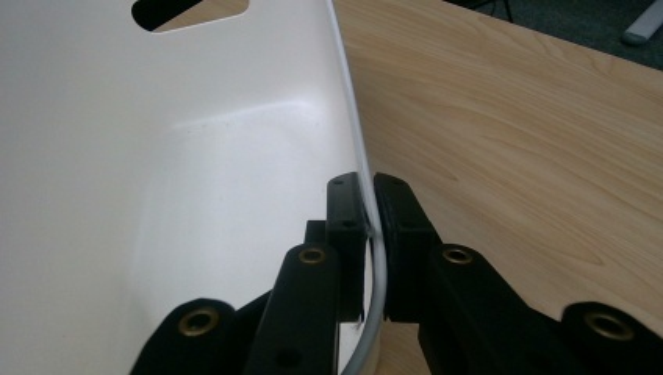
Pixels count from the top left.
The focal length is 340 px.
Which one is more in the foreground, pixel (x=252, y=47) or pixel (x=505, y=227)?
Pixel (x=505, y=227).
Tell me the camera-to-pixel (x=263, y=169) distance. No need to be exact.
0.26 m.
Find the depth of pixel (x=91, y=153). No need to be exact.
0.23 m.
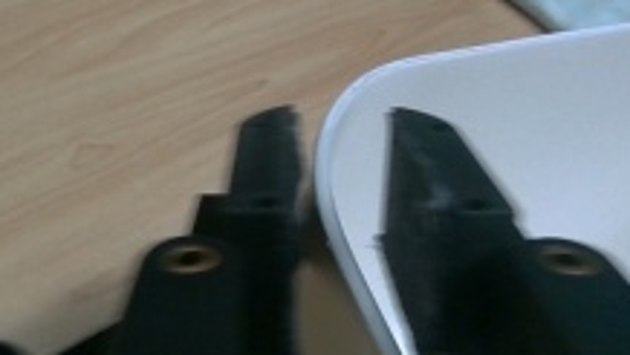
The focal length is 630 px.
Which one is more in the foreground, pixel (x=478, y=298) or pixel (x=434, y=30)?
Pixel (x=478, y=298).
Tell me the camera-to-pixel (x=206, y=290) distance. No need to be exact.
0.06 m.
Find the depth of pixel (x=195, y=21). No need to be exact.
0.34 m.
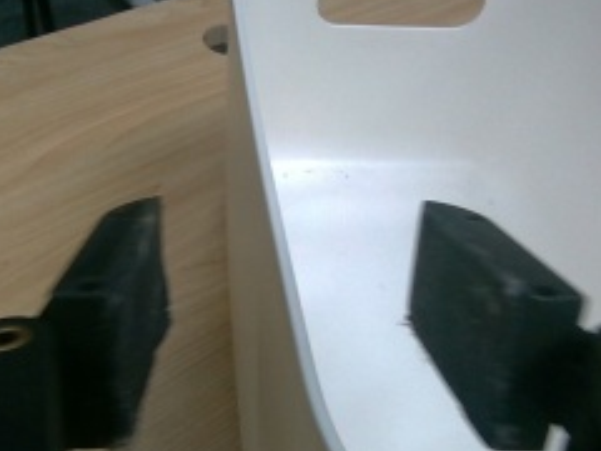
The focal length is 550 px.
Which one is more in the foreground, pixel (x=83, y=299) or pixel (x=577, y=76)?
Pixel (x=83, y=299).
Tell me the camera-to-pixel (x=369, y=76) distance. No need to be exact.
0.29 m.
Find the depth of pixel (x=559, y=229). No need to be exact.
0.29 m.
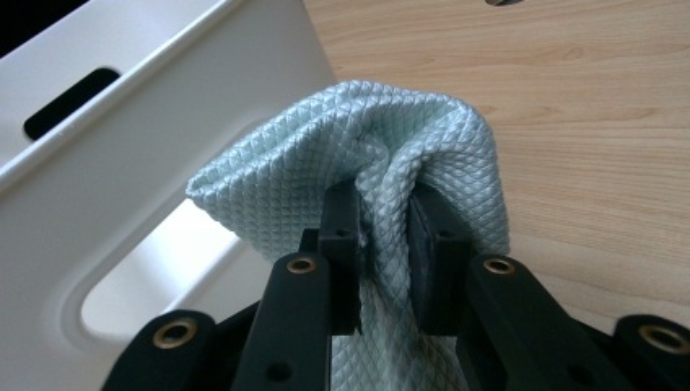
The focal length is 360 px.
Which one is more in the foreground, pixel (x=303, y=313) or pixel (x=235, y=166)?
Pixel (x=303, y=313).
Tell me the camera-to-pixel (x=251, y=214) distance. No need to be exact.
0.09 m.
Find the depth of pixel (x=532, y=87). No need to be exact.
0.24 m.
